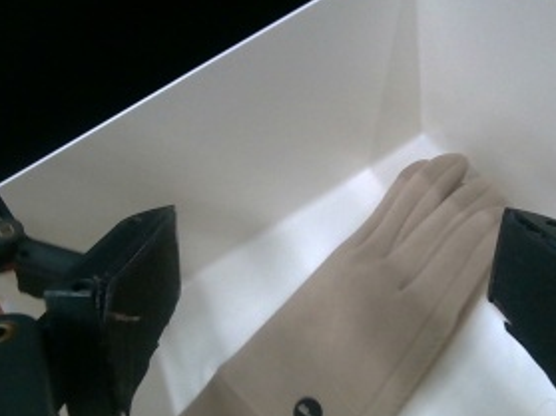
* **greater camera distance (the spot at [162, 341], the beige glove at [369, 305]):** the spot at [162, 341]
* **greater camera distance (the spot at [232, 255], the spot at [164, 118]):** the spot at [232, 255]
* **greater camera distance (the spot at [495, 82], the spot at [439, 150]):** the spot at [439, 150]
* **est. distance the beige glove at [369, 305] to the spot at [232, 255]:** 11 cm
